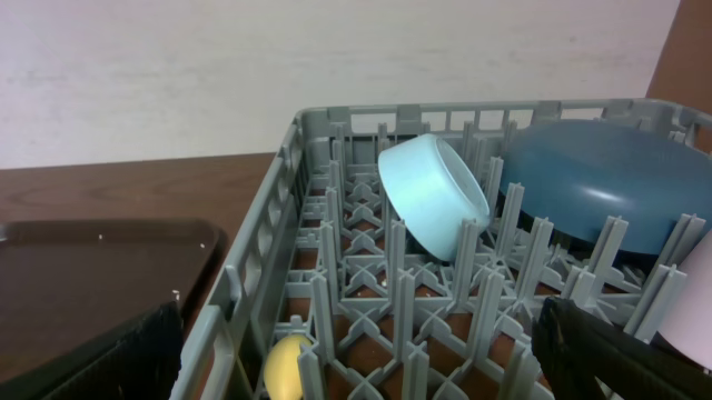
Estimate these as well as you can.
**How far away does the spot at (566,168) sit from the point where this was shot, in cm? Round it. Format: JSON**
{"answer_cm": 31}

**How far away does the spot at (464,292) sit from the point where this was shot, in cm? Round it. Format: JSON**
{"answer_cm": 29}

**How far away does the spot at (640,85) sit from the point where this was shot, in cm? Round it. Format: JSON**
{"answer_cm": 59}

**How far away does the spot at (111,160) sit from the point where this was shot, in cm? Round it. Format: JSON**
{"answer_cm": 60}

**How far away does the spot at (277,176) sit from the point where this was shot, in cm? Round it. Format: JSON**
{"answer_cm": 33}

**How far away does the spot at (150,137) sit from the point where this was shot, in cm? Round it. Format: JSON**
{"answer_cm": 58}

